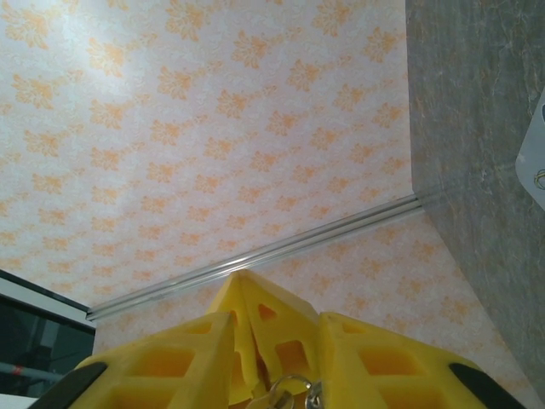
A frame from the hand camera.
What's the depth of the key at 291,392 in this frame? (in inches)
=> 3.9 inches
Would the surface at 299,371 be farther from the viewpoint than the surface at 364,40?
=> Nope
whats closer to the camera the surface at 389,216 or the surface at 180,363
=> The surface at 180,363
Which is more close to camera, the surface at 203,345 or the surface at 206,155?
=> The surface at 203,345
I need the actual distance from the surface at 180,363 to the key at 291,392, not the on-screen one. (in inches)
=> 1.7 inches
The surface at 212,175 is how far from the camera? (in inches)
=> 26.0 inches
